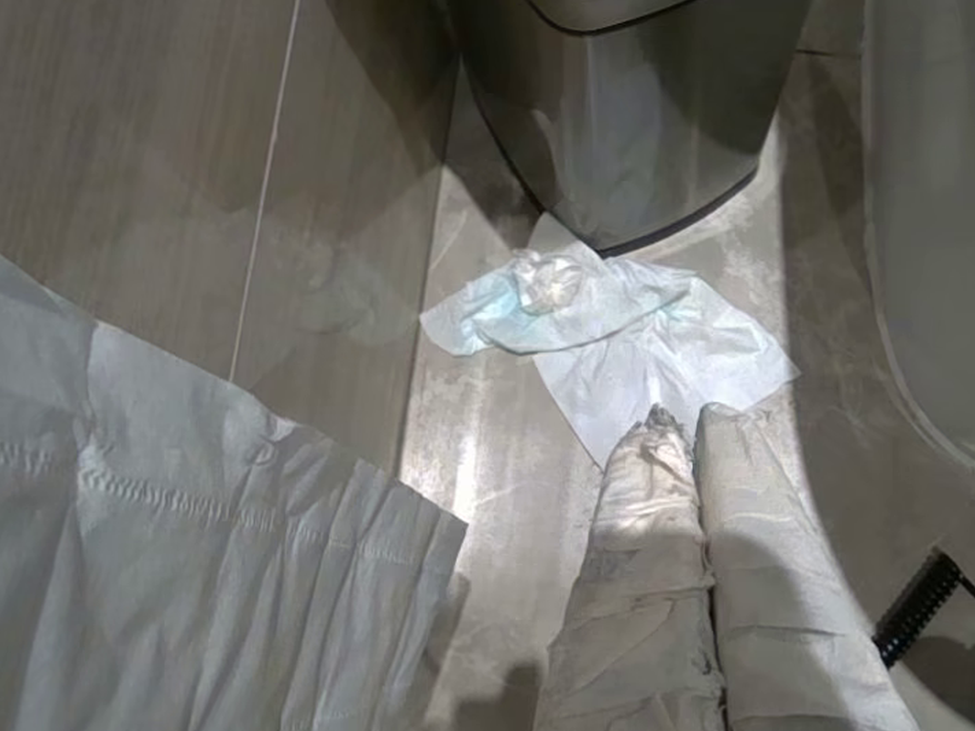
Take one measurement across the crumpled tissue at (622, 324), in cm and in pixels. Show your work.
Real size ≈ 13.5 cm
Edges: (559, 411), (666, 266)
Apparent size = sqrt((666 - 559)^2 + (411 - 266)^2) = 180 px
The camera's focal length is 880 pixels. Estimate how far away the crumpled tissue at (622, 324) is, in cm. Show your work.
Depth = focal length * real size / apparent size = 880 * 13.5 / 180 = 66.0 cm
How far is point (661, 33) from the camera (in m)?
0.423
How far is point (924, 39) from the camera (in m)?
0.589
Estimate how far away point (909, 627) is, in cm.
63.9
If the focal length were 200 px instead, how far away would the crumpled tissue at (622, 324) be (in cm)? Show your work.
Depth = focal length * real size / apparent size = 200 * 13.5 / 180 = 15.0 cm
